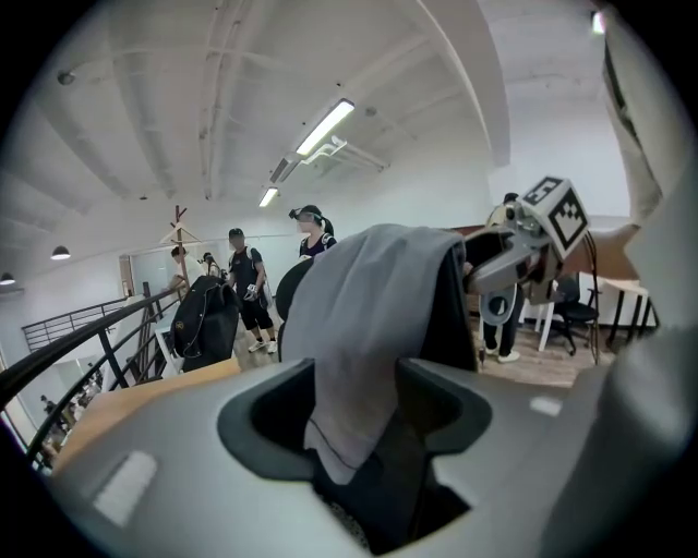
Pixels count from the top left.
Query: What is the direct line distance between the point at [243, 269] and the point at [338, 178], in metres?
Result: Around 3.207 m
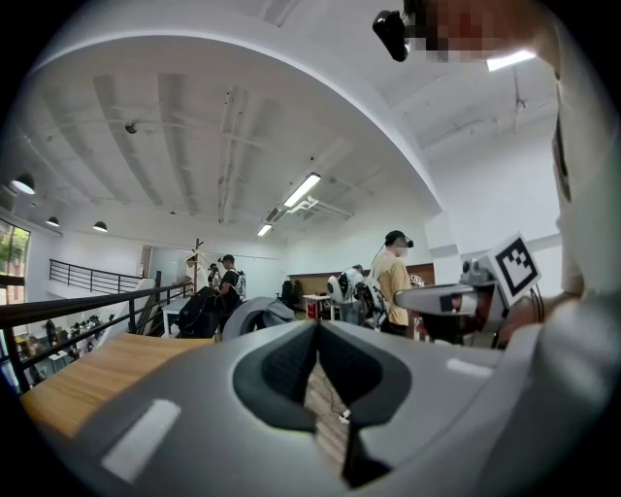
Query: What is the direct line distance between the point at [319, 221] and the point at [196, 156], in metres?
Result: Around 3.755 m
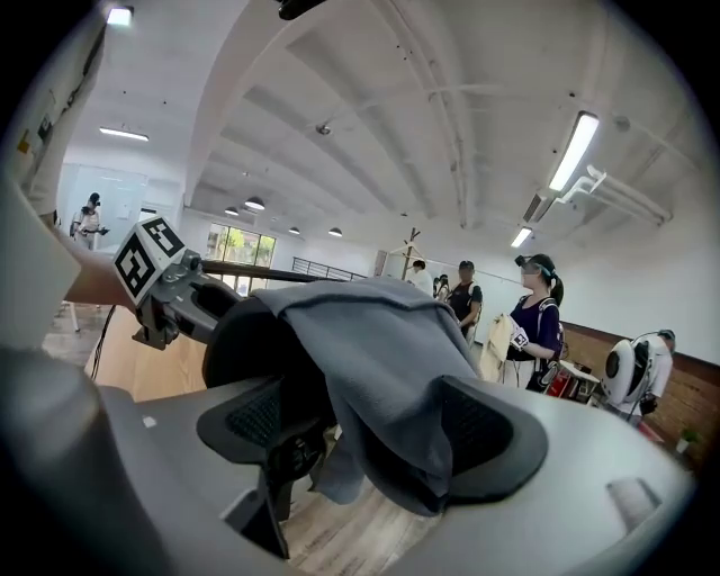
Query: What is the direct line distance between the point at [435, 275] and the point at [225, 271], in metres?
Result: Around 5.784 m
